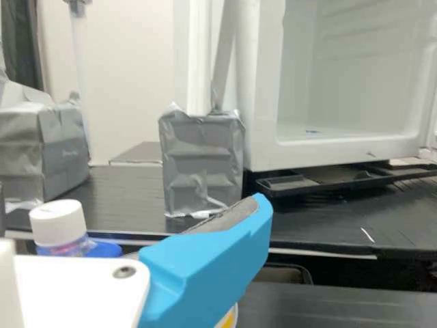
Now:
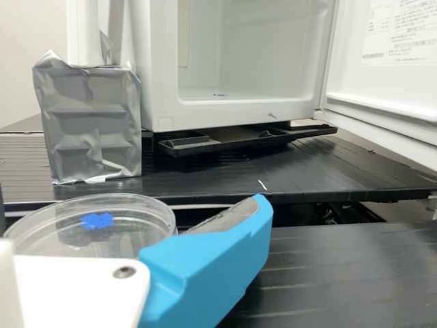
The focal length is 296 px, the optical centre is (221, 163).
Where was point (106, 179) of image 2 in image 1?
[210, 215]
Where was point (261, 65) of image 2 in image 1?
[356, 99]
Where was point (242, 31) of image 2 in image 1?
[335, 65]
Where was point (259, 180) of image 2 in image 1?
[362, 228]
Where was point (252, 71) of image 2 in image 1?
[344, 105]
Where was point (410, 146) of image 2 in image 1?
out of view
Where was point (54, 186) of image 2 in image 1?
[166, 218]
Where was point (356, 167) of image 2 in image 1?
out of view
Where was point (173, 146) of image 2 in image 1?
[270, 186]
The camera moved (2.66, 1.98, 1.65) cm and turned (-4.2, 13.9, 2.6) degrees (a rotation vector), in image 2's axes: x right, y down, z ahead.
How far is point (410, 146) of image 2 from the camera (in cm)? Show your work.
In image 1: out of view, so can't triangulate
Depth by eye ≈ 28.3 cm
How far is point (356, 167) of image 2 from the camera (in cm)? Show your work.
In image 1: out of view, so can't triangulate
Depth by eye ≈ 37.9 cm
